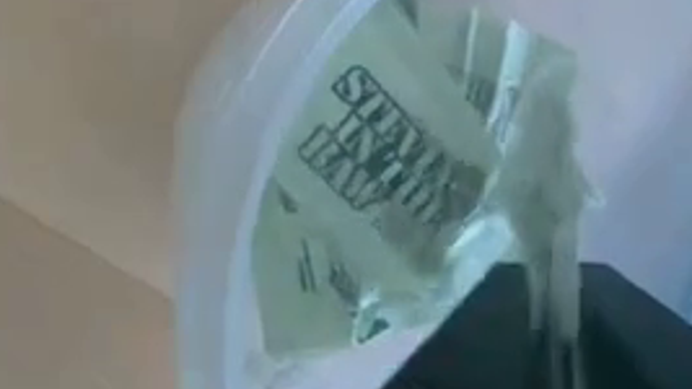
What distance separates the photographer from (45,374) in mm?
169

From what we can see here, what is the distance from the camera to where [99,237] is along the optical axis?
166 millimetres

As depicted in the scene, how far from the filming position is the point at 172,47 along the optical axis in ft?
0.536

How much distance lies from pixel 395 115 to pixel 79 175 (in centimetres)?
6.4

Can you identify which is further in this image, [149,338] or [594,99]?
[594,99]

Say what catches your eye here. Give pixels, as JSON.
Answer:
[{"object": "pale green paper packet", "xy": [537, 200]}]

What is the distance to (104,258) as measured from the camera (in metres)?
0.168

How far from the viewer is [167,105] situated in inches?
6.51

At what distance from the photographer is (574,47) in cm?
19.0

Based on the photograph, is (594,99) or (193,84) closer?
(193,84)

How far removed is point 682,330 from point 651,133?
0.445 ft

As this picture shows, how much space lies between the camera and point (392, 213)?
0.136 metres

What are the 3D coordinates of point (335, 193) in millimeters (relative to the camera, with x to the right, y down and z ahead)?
(-1, 0, 135)

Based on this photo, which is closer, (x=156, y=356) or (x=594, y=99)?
(x=156, y=356)

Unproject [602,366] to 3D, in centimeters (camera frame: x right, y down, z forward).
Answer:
(2.7, 1.8, 8.7)

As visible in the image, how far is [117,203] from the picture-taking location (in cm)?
16.6

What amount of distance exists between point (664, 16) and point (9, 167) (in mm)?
148
